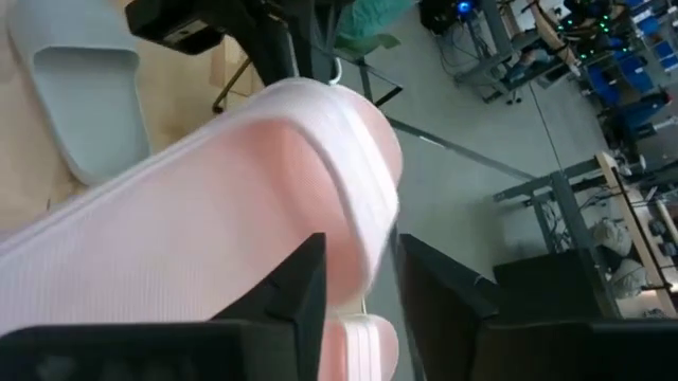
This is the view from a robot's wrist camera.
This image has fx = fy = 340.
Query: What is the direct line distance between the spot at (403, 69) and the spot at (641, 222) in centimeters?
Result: 197 cm
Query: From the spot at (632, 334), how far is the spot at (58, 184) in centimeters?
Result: 44 cm
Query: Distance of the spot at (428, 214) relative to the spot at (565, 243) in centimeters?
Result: 125 cm
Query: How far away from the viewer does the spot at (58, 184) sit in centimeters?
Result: 34 cm
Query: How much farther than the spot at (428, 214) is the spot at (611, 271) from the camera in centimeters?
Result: 40 cm
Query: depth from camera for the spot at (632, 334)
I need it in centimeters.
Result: 4 cm
